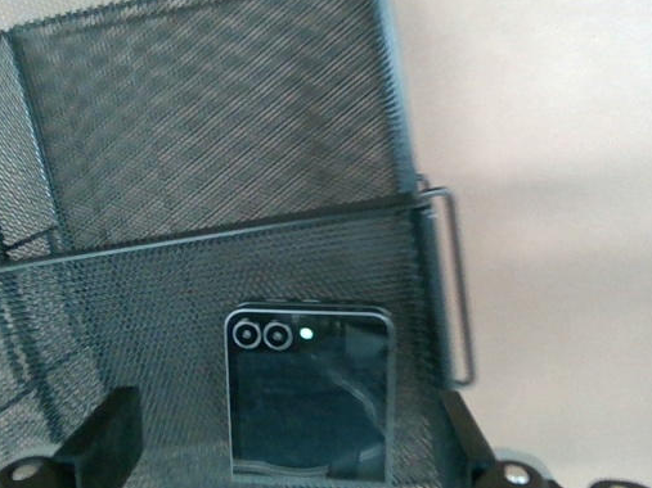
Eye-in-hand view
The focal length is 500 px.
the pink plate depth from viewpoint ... pink plate not visible
black flip phone position in the image ... column 310, row 393
